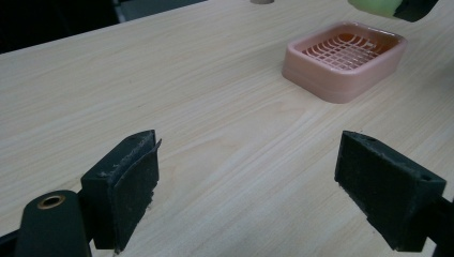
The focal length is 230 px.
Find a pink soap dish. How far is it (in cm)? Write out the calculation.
Location: (344, 57)
Edge pixels: (288, 45), (388, 75)
Apparent size = sqrt((388 - 288)^2 + (75 - 45)^2) = 104 px
Actual size: about 11.4 cm
Depth = focal length * actual size / apparent size = 230 * 11.4 / 104 = 25.2 cm
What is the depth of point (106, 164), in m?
0.07
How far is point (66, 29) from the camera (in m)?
0.72
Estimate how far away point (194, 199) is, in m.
0.17
